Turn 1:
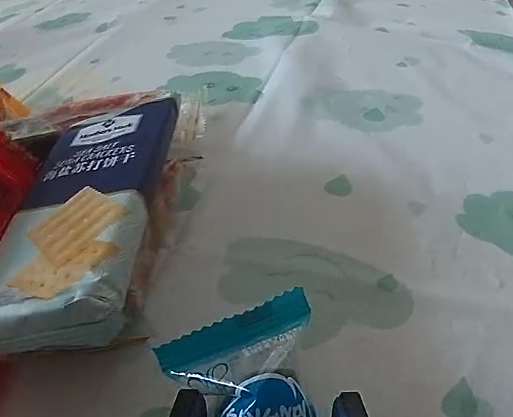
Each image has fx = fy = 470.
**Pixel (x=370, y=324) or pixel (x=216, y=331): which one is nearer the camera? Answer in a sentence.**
Pixel (x=216, y=331) sits closer.

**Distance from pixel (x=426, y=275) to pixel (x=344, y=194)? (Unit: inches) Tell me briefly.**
Close to 2.0 inches.

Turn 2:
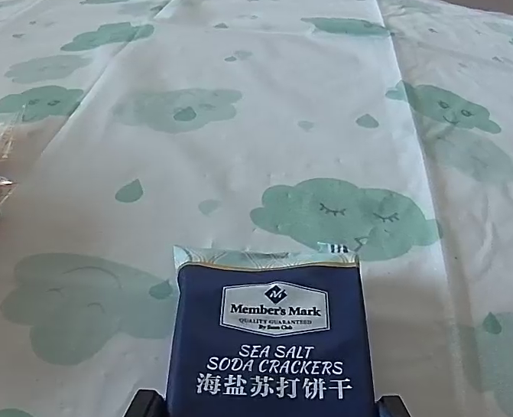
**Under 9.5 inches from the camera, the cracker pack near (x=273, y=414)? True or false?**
true

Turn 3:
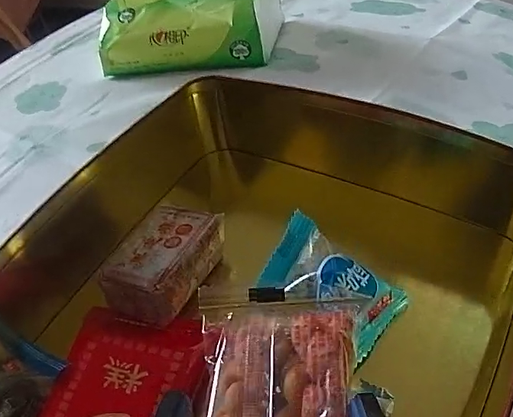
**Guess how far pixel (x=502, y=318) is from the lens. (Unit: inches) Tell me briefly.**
Depth: 6.6 inches.

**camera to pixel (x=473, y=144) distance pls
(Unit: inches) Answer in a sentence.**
The camera is 6.8 inches from pixel (x=473, y=144).

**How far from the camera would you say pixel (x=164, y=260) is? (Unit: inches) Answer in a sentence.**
Its depth is about 6.8 inches.

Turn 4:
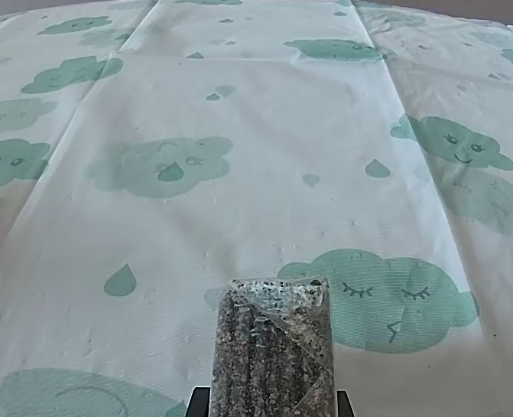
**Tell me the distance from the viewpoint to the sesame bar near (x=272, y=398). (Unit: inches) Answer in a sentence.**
The camera is 3.5 inches from the sesame bar near (x=272, y=398).

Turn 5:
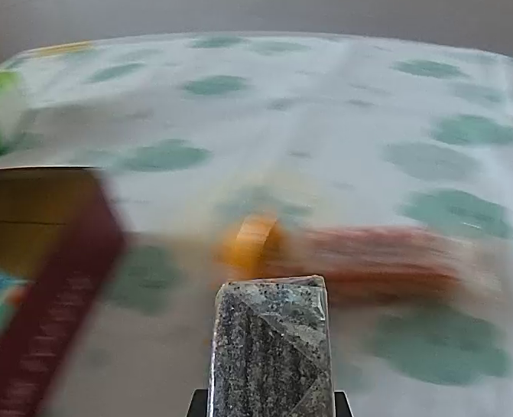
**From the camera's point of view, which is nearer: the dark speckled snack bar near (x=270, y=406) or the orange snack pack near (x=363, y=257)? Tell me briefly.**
Going with the dark speckled snack bar.

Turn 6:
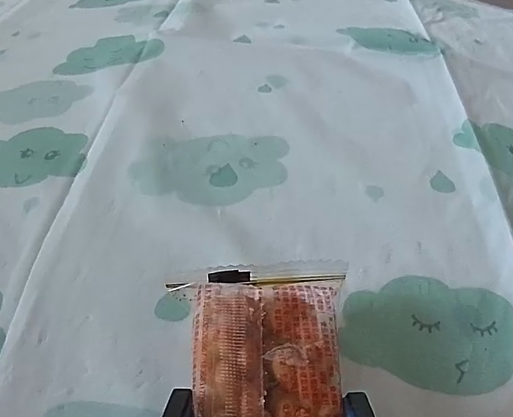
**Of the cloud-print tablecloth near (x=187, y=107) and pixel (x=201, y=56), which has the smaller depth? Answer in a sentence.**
It looks like the cloud-print tablecloth near (x=187, y=107) is nearer.

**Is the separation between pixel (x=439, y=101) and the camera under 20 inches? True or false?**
true

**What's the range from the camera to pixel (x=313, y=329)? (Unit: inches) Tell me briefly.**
About 4.6 inches.

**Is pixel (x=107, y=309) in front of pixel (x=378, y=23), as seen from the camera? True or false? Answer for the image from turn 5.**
true

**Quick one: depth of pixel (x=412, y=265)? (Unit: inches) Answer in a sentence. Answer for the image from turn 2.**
The depth is 6.4 inches.

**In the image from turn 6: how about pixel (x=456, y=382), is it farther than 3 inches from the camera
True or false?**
true

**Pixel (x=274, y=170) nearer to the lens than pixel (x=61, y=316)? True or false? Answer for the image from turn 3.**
false

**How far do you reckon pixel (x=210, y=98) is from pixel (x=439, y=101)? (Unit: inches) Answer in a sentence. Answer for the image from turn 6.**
It's about 4.7 inches.

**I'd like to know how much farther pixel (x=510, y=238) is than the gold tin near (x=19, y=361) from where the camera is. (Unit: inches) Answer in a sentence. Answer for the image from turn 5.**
Pixel (x=510, y=238) sits 2.2 inches further back.

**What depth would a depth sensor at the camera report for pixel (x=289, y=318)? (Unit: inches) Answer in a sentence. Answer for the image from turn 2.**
Its depth is about 4.7 inches.

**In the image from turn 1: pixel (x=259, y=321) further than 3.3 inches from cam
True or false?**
true

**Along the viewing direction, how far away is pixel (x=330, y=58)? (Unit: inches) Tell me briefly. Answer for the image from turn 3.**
Estimated at 13.3 inches.

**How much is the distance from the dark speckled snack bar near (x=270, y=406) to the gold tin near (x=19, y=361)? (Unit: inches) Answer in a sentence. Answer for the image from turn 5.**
It's about 5.8 inches.

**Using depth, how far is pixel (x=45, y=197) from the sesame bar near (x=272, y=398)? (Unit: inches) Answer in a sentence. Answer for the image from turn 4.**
It comes to 5.9 inches.

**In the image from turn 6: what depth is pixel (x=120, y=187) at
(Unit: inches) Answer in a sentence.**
It's 7.4 inches away.

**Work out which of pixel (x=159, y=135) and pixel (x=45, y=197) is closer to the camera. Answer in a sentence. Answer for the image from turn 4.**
Pixel (x=45, y=197) is closest.

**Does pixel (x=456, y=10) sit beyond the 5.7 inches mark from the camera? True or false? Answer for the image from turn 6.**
true

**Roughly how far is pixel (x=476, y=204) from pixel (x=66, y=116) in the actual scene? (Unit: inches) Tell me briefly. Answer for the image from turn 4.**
About 8.5 inches.

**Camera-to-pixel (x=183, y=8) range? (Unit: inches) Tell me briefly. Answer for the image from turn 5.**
Looks like 49.9 inches.

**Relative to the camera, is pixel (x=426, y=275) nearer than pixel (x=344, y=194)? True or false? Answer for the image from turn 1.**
true

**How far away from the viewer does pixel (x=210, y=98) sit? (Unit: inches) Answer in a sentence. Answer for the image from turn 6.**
It's about 9.2 inches away.

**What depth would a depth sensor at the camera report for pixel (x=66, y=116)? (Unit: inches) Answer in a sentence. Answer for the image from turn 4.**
That's 9.8 inches.

